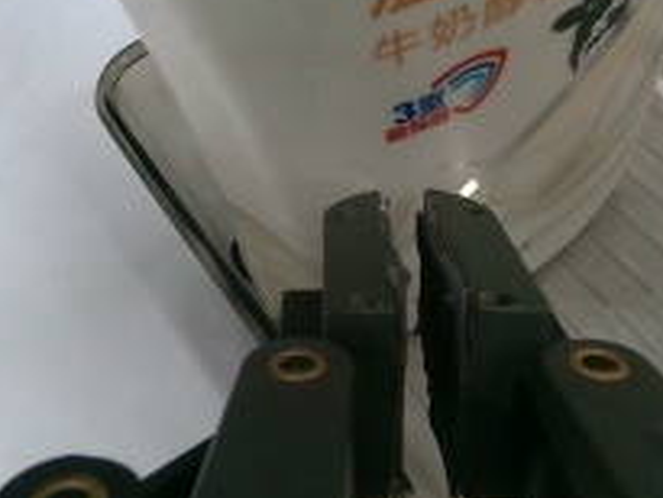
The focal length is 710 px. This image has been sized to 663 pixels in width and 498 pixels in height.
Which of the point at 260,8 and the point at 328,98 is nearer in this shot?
the point at 260,8

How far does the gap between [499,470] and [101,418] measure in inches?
5.04

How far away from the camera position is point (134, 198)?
0.677ft

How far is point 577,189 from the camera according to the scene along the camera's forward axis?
13.3 cm

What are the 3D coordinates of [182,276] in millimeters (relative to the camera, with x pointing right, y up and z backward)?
(-40, -7, -193)

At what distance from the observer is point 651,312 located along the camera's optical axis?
0.168 metres

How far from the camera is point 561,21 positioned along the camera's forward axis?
0.080 meters

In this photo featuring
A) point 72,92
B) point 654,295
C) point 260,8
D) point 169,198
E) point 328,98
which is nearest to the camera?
point 260,8

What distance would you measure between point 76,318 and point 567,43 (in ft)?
0.508

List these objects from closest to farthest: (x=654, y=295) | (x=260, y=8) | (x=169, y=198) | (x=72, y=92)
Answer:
(x=260, y=8), (x=169, y=198), (x=654, y=295), (x=72, y=92)

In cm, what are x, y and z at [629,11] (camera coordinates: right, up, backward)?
(4.3, 3.5, -10.0)

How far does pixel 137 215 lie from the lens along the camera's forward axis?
8.02 inches

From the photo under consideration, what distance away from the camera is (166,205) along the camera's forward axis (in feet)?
0.373

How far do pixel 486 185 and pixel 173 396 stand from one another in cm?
11.2

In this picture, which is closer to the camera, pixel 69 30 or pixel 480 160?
pixel 480 160

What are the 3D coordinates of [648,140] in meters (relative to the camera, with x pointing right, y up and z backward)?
(0.086, 0.029, -0.187)

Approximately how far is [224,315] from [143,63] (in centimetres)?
7.8

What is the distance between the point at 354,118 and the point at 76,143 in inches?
6.00

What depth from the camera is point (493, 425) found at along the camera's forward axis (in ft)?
0.256

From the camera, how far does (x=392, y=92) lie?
8.9 cm

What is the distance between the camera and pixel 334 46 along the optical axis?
8.0 centimetres

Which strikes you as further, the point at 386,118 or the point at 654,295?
the point at 654,295
